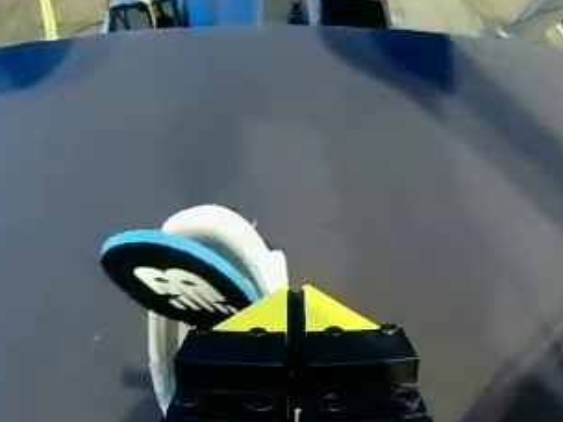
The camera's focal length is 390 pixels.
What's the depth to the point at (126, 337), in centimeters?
27.2 cm.

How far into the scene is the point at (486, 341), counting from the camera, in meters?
0.288 m.

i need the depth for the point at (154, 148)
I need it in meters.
0.325 m.

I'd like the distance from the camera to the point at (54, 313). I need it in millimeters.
270 mm.

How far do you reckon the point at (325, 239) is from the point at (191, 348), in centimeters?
23.2 cm.

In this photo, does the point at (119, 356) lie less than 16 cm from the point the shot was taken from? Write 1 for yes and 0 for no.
0

